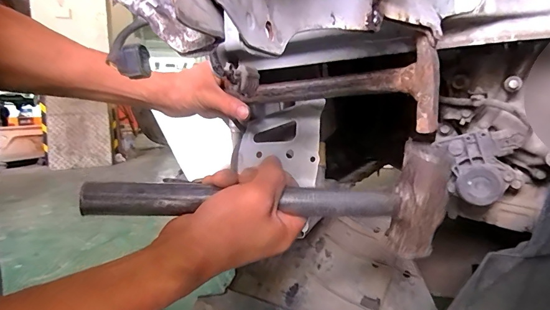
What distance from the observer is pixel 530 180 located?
46.3 centimetres

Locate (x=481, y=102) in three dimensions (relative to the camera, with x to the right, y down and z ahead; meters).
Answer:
(0.231, -0.059, 0.405)

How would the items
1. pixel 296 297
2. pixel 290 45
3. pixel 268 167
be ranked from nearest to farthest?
pixel 268 167, pixel 290 45, pixel 296 297

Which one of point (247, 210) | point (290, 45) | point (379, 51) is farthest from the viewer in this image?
point (290, 45)

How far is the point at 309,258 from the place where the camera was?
1.912 ft

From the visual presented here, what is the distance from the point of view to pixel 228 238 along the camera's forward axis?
26.0cm

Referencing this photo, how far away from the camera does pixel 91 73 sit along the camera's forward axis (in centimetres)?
42.4

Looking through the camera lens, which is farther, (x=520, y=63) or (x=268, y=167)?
(x=520, y=63)

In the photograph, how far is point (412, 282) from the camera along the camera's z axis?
1.820 ft

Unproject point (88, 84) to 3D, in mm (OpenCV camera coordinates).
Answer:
(-219, -83, 427)

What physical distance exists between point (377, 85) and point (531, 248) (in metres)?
0.184

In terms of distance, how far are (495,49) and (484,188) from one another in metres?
0.156

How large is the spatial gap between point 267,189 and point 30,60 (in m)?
0.312

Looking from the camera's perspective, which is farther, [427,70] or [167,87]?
[167,87]

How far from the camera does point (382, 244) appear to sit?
613mm

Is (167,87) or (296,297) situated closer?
(167,87)

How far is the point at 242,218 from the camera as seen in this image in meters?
0.265

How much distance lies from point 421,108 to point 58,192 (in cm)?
235.1

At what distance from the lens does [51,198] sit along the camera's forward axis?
2090 millimetres

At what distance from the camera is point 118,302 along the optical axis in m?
0.219

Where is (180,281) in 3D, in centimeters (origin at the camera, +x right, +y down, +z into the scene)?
(-6.2, 8.3, 23.8)

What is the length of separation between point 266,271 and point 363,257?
16.3 centimetres

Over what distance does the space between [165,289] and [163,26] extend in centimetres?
16.3
